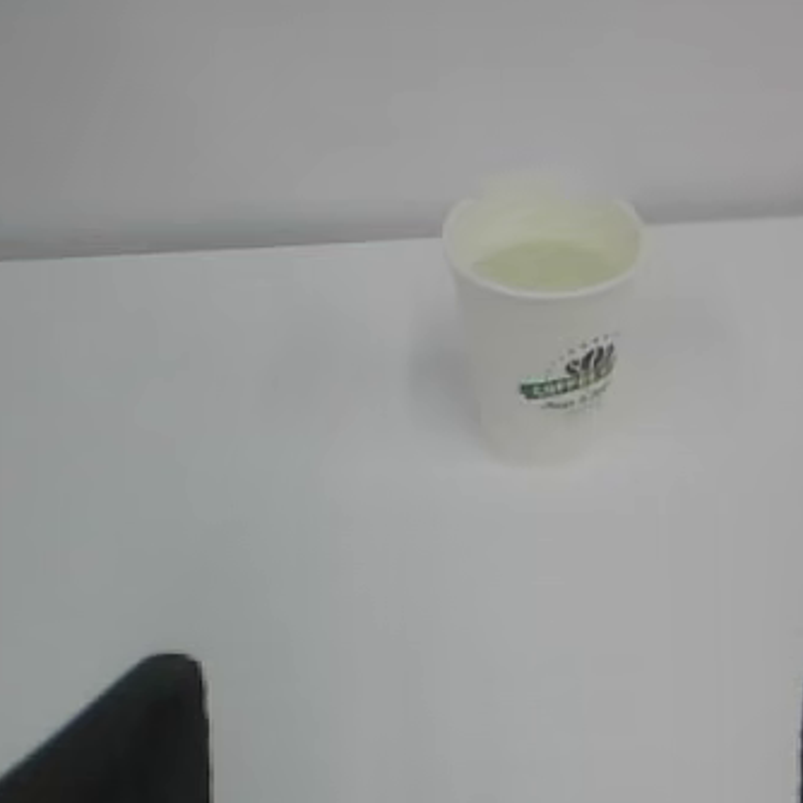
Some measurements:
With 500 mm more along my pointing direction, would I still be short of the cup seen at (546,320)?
no
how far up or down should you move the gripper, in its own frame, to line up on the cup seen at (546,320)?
The gripper should go 56 mm down.
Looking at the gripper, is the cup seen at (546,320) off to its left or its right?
From what I can see, right.
